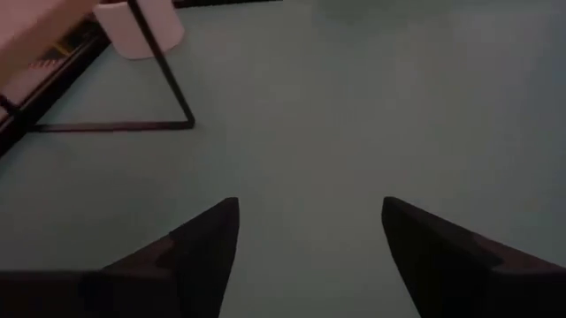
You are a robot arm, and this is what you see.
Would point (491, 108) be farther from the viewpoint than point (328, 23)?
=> No.
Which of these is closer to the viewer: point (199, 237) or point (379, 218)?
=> Point (199, 237).
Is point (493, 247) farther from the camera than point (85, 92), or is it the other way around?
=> Point (85, 92).
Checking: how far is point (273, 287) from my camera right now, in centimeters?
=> 18.5 cm.
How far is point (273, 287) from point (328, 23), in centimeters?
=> 34.1 cm.
